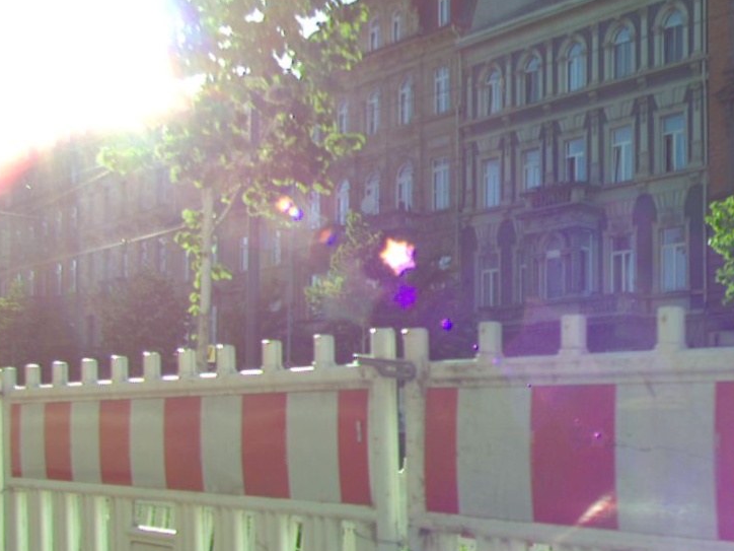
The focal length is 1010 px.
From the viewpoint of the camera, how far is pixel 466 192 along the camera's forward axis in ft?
137

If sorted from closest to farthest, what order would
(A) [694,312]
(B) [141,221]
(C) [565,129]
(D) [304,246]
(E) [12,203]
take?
(C) [565,129]
(A) [694,312]
(D) [304,246]
(B) [141,221]
(E) [12,203]

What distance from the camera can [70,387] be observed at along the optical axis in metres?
59.1

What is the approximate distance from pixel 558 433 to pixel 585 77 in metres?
35.9

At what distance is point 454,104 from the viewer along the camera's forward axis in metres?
2.07

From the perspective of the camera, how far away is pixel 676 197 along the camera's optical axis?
110 ft

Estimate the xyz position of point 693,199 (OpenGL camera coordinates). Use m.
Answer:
(10.87, 2.53, -32.78)

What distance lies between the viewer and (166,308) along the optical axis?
30.6 m

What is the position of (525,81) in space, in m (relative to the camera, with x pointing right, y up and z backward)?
(0.30, 0.35, -1.92)

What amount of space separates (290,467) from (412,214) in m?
29.6

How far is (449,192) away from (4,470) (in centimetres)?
3932

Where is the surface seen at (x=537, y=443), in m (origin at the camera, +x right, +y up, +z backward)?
(5.12, -4.86, -29.57)

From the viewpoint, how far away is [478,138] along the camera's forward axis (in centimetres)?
201

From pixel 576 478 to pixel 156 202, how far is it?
4963 cm

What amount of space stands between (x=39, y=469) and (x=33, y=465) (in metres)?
0.03

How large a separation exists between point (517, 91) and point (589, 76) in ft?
0.51

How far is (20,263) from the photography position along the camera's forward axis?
78170 millimetres

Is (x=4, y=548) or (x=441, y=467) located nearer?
(x=4, y=548)

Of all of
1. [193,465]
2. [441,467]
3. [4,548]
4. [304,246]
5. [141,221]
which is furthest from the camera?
[141,221]

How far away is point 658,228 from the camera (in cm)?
3387

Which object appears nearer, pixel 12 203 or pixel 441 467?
pixel 441 467

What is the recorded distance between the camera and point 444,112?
2092 millimetres

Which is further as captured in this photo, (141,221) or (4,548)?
(141,221)
